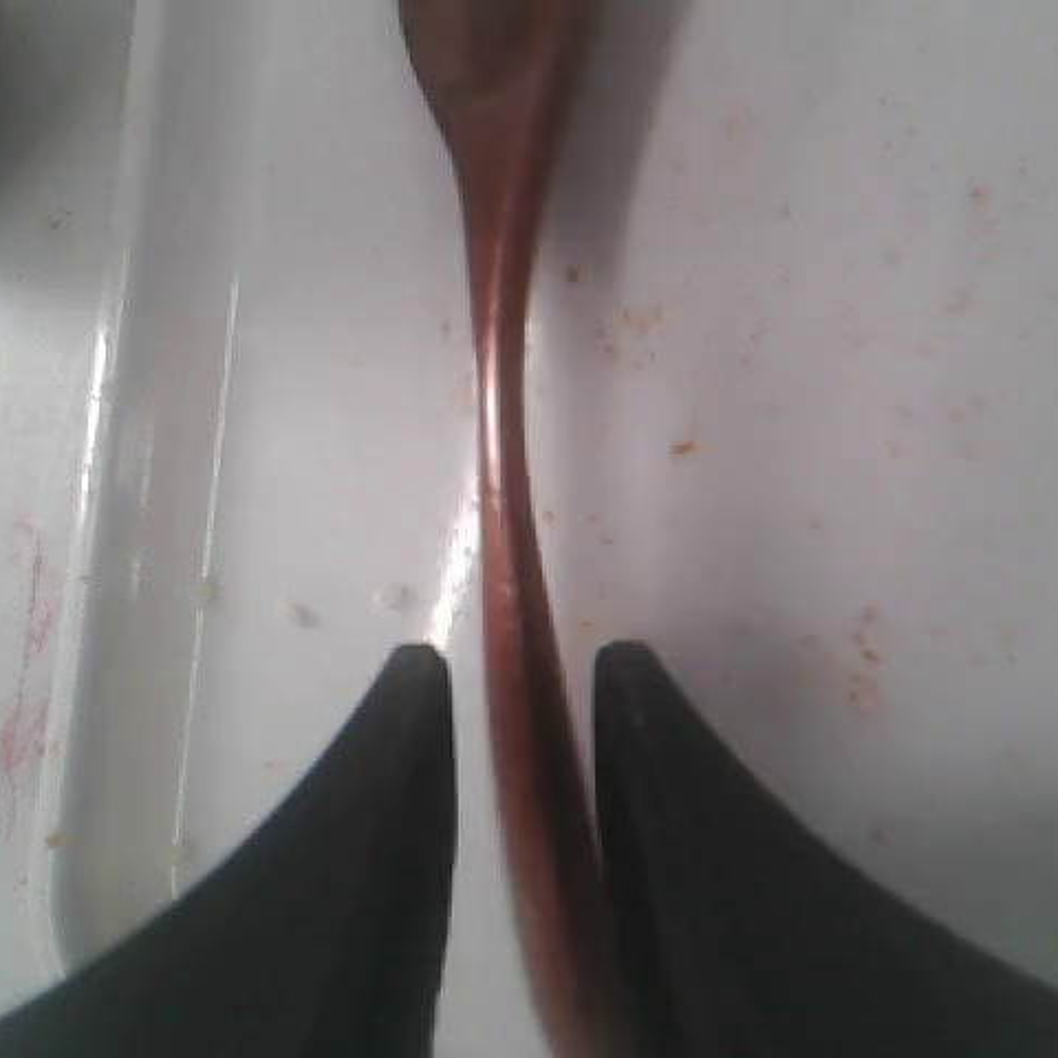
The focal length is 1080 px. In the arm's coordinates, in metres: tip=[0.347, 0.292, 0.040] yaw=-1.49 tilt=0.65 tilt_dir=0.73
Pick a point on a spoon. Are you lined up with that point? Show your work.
Spoon: pixel (534, 45)
Where the gripper would land if it went straight down: (608, 745)
Gap right in the picture: about 0.002 m
Gap up in the picture: about 0.087 m
Picture right, in the arm's axes = (cos(yaw), sin(yaw)) = (cos(-1.49), sin(-1.49)) = (0.081, -0.997)
Picture up, in the arm's axes = (-sin(yaw), cos(yaw)) = (0.997, 0.081)
Move = gap right * picture right + gap up * picture up = 0.002 * (0.081, -0.997) + 0.087 * (0.997, 0.081) = (0.087, 0.005) m
New position = tip + move = (0.347, 0.292) + (0.087, 0.005) = (0.434, 0.297) m
Length of the move = sqrt(0.087^2 + 0.005^2) = 0.087 m
Lined up (within 0.02 m)? 0.087 >= 0.02, so no
